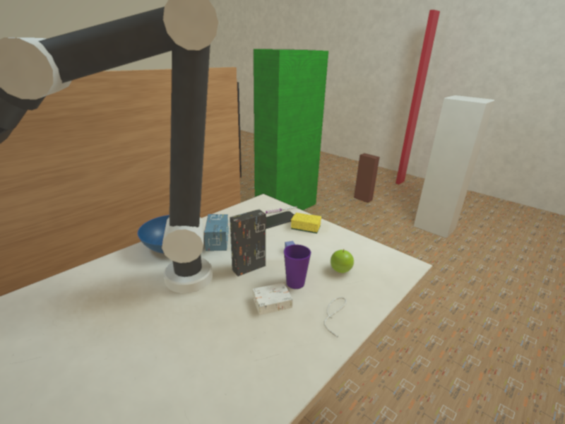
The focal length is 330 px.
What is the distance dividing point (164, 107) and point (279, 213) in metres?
0.558

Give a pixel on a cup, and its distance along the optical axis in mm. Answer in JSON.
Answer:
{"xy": [295, 266], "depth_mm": 851}

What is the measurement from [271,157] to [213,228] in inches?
53.57

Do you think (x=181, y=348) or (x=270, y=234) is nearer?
(x=181, y=348)

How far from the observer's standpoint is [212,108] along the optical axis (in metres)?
1.314

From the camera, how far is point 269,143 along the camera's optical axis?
228.6 cm

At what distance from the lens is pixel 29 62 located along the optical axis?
1.829ft

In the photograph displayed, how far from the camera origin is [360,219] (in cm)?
262.8

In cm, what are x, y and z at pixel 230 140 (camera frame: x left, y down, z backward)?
(22.4, -30.7, -143.6)

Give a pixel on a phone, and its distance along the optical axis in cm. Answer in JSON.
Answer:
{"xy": [279, 219], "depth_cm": 123.1}

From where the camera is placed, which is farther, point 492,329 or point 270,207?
point 492,329

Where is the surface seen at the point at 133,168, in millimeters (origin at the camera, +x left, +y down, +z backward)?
(518, -151, -1159)

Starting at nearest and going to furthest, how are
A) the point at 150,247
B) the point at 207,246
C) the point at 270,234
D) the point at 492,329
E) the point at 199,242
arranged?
the point at 199,242, the point at 150,247, the point at 207,246, the point at 270,234, the point at 492,329

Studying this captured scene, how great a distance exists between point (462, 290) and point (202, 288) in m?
1.612

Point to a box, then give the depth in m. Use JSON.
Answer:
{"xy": [216, 232], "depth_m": 1.018}

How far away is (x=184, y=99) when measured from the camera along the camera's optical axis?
68.0 cm

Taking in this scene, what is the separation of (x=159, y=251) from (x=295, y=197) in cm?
169.5

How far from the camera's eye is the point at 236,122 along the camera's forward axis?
1429 mm

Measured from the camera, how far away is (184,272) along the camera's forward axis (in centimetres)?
86.6

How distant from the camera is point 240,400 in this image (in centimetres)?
61.4
